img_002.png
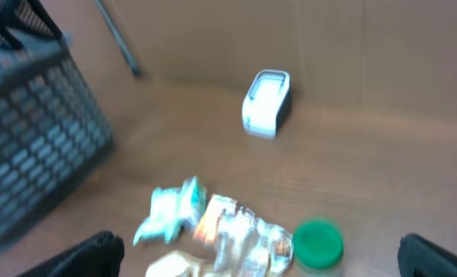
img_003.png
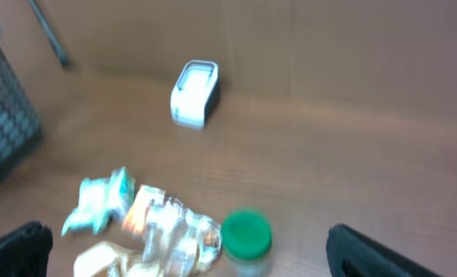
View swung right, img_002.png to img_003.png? yes
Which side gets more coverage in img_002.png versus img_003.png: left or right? left
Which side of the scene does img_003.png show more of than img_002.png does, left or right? right
